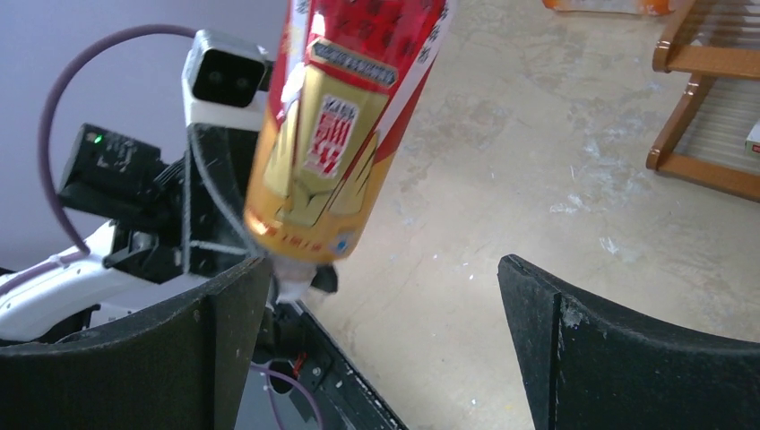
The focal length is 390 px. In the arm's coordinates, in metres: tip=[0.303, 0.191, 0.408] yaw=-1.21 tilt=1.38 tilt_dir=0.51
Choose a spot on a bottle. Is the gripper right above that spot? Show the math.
Bottle: pixel (359, 45)
Spot straight below the gripper: (604, 350)
Error right in the picture ≈ 0.013 m (measured in the arm's xy plane; from this camera angle, the point appears left of the landing spot)
Error up in the picture ≈ 0.080 m
Picture right, in the arm's axes = (cos(yaw), sin(yaw)) = (cos(-1.21), sin(-1.21)) = (0.353, -0.936)
Picture up, in the arm's axes = (-sin(yaw), cos(yaw)) = (0.936, 0.353)
Move = error right × picture right + error up × picture up = 0.013 × (0.353, -0.936) + 0.080 × (0.936, 0.353) = (0.079, 0.016) m
Target = tip + move = (0.303, 0.191) + (0.079, 0.016) = (0.382, 0.207) m
Length of the move = √(0.079² + 0.016²) = 0.081 m
Lined up (within 0.02 m)? 0.081 ≥ 0.02, so no
